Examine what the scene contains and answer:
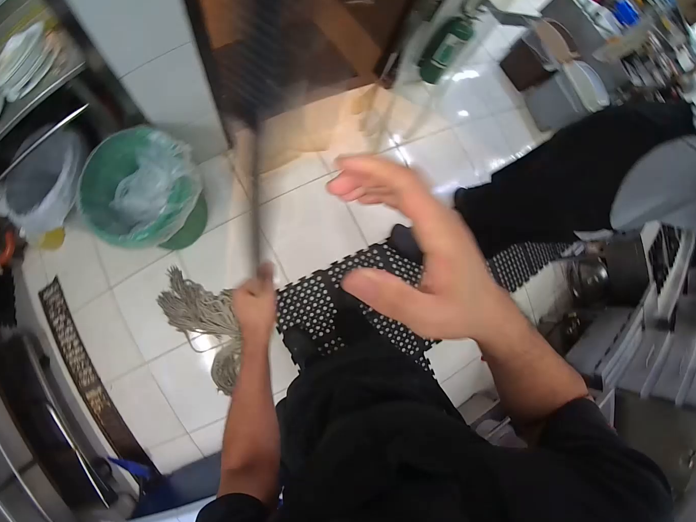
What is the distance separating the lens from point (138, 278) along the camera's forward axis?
1.195 metres

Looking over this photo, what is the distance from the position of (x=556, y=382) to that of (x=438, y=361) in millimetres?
1294

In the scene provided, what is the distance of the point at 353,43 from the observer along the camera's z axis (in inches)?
58.80

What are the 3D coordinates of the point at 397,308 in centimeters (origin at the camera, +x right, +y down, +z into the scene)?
(2.9, 2.7, 18.0)

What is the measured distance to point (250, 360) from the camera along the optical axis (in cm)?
48.3

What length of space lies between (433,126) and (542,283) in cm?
115.4

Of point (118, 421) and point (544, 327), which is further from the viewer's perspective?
point (544, 327)

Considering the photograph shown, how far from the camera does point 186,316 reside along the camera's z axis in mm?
1219

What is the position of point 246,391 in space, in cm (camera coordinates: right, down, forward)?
(-16.0, 20.9, 44.9)

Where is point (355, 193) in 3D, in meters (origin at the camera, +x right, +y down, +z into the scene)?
(0.007, -0.054, 0.247)

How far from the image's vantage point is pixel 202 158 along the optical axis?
1.220 metres

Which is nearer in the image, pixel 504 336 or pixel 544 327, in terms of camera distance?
pixel 504 336

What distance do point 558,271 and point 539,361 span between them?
189.4 centimetres

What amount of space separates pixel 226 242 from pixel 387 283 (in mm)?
1317

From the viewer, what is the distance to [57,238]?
108.2 cm

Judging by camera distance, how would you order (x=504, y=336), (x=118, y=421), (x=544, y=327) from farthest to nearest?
1. (x=544, y=327)
2. (x=118, y=421)
3. (x=504, y=336)

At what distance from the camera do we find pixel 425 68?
1.333 meters

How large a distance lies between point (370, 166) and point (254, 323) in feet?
1.295

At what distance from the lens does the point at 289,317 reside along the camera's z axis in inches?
53.99

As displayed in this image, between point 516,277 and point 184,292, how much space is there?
1778 millimetres

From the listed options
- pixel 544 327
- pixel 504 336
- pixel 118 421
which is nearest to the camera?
pixel 504 336

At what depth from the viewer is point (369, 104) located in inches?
56.28
